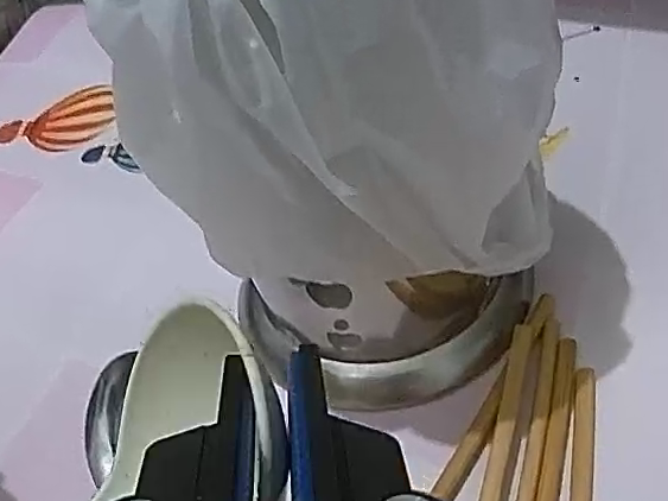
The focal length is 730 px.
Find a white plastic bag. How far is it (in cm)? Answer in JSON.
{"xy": [348, 107], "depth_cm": 16.6}
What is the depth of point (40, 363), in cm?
31.2
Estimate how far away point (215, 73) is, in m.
0.171
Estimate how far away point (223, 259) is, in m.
0.227
